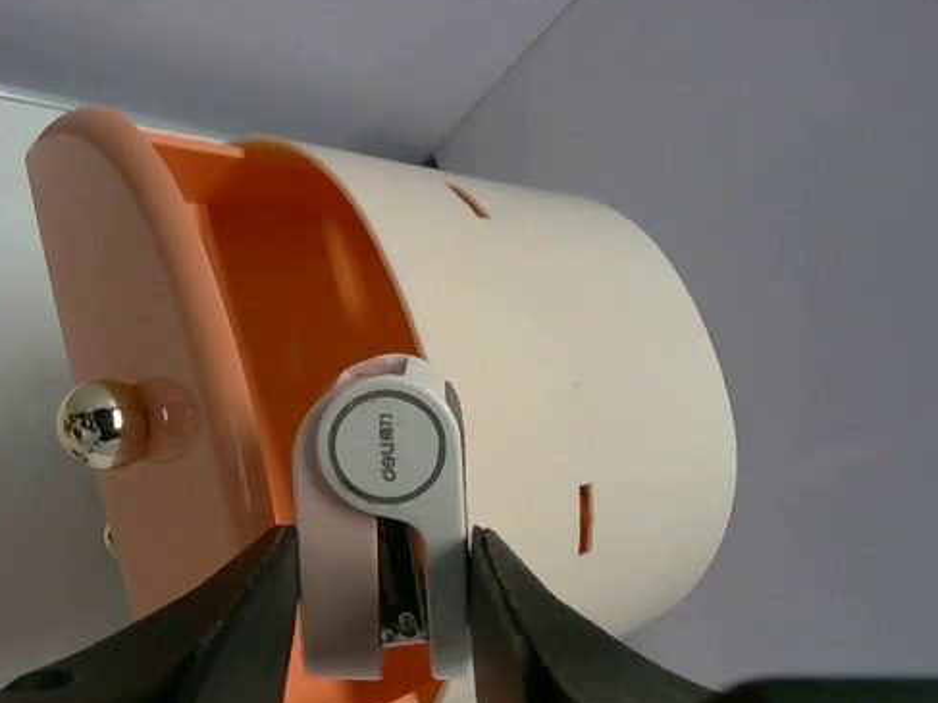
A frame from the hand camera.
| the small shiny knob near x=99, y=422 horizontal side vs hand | Left. |
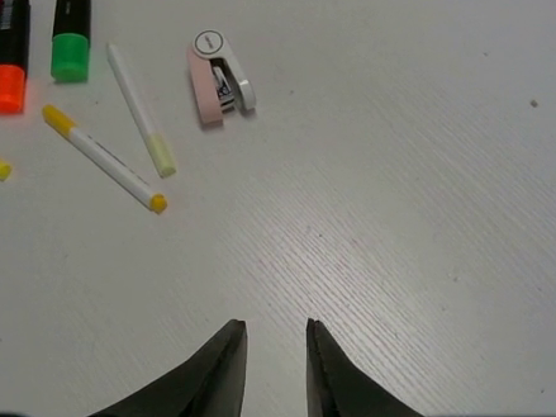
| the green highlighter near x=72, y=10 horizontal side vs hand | Left. |
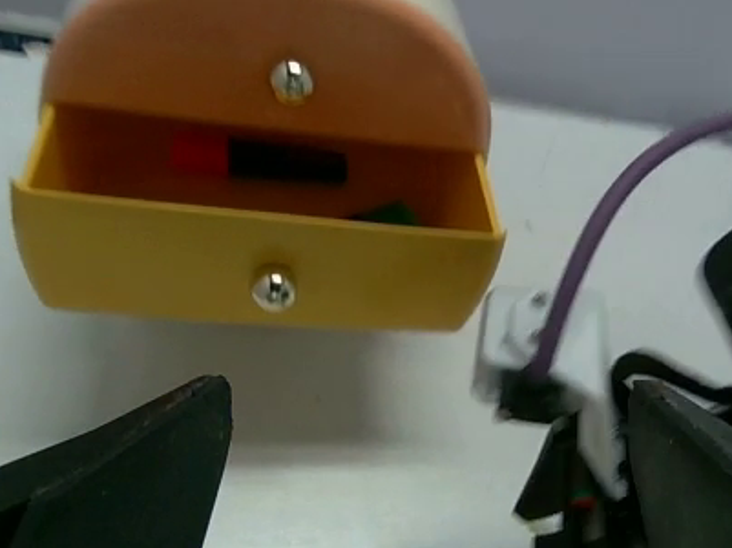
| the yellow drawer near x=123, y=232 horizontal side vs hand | Left. |
